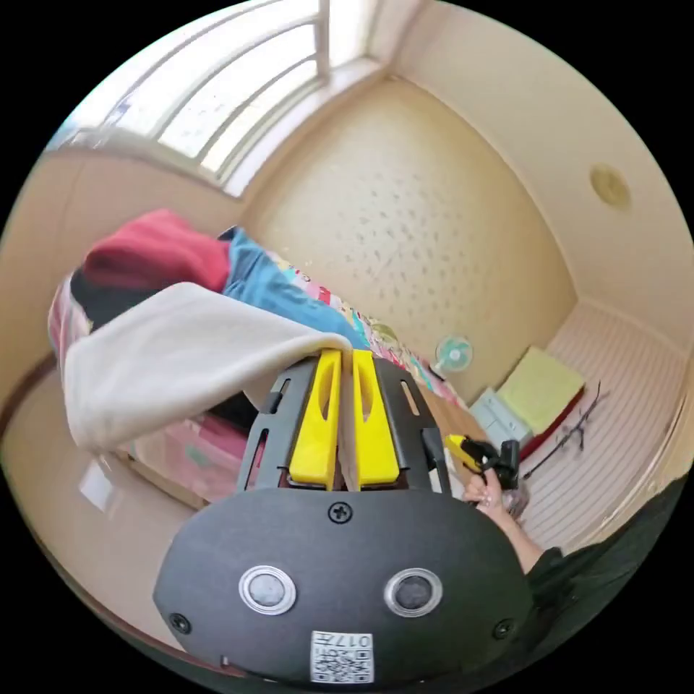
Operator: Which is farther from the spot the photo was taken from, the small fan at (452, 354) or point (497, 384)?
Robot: That would be point (497, 384).
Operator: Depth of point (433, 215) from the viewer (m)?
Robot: About 2.394 metres from the camera.
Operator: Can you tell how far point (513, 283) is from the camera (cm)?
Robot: 284.4 centimetres from the camera.
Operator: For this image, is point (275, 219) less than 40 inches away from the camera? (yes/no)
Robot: no
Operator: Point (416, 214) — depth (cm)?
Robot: I'd say 239.5 centimetres.
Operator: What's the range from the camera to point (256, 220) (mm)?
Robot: Approximately 2282 millimetres.
